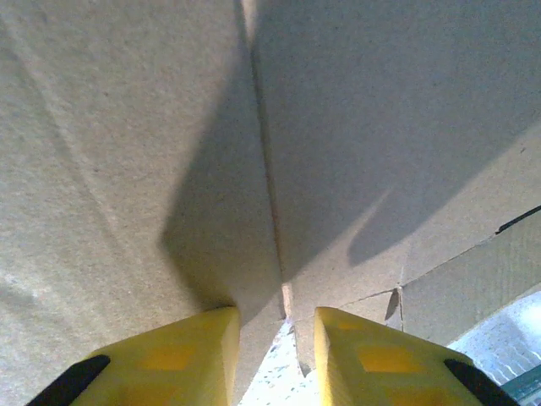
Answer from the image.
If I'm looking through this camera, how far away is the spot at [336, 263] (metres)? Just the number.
0.100
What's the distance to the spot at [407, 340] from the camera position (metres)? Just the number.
0.070
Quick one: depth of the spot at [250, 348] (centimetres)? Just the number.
10.5
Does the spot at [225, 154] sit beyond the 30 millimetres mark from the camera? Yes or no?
yes
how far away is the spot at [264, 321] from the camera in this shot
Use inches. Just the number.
4.0
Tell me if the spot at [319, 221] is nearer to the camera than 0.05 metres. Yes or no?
no
